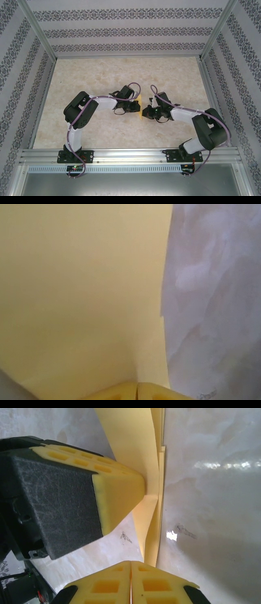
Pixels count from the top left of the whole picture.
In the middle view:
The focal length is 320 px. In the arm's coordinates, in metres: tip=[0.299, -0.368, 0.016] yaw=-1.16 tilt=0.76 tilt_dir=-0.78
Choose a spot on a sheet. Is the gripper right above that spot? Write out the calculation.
Sheet: at (26, 230)
Where the gripper would land: (133, 395)
Offset right in the picture ~ -0.031 m
Offset up in the picture ~ 0.049 m
Picture right, in the arm's axes = (cos(yaw), sin(yaw)) = (cos(-1.16), sin(-1.16)) = (0.399, -0.917)
Picture up, in the arm's axes = (-sin(yaw), cos(yaw)) = (0.917, 0.399)
Move = offset right * picture right + offset up * picture up = -0.031 * (0.399, -0.917) + 0.049 * (0.917, 0.399) = (0.033, 0.048) m
New position = tip + move = (0.299, -0.368) + (0.033, 0.048) = (0.332, -0.320) m
Distance to move = sqrt(0.033**2 + 0.048**2) = 0.058 m
Lined up (within 0.02 m)? 0.058 >= 0.02, so no
